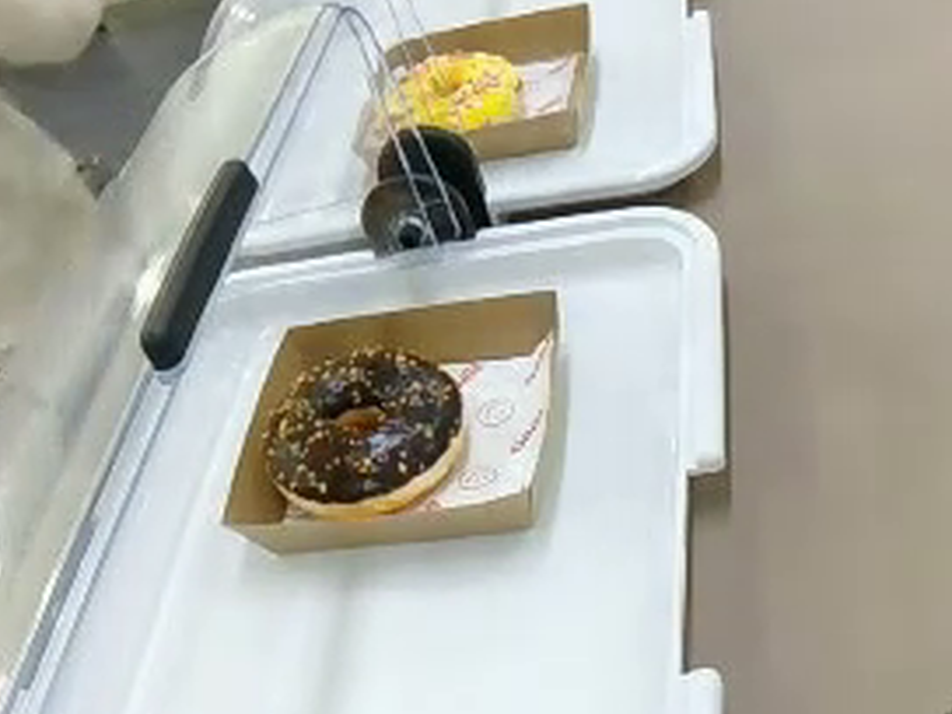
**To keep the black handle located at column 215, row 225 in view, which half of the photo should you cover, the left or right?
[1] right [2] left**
1

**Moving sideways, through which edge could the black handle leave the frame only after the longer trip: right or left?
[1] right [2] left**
1

